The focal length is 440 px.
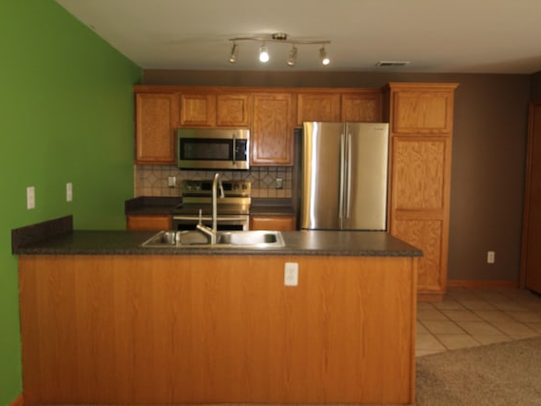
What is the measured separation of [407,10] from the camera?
3.03 meters

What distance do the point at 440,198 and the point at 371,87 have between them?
1.45m

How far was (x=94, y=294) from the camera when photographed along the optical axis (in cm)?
239

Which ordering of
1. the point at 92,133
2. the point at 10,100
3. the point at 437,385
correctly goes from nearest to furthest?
the point at 10,100, the point at 437,385, the point at 92,133

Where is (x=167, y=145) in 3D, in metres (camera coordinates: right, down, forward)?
(-1.08, -0.60, 4.65)

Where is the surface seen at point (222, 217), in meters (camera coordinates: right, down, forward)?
(-0.46, 0.14, 4.31)

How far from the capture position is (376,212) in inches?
171

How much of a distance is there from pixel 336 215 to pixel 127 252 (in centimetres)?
244

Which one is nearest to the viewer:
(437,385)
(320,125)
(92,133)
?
(437,385)

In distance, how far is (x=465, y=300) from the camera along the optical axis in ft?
15.1

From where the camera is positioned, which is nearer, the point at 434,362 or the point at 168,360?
the point at 168,360

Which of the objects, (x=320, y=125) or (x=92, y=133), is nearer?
(x=92, y=133)

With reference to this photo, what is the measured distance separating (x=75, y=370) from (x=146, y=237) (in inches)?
32.9

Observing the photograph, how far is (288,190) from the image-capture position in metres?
5.03

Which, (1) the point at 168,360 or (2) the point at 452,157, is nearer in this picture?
(1) the point at 168,360

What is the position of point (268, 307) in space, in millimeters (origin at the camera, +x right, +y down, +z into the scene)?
(-11, 576, 2440)

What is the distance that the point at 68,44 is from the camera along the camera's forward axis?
3.00 m

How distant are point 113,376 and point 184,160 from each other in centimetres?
257

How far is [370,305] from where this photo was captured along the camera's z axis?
2.46 metres

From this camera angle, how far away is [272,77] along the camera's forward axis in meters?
4.90

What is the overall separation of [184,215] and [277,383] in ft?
7.35

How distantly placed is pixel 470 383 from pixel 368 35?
2.65m

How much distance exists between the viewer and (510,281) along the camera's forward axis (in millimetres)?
5151
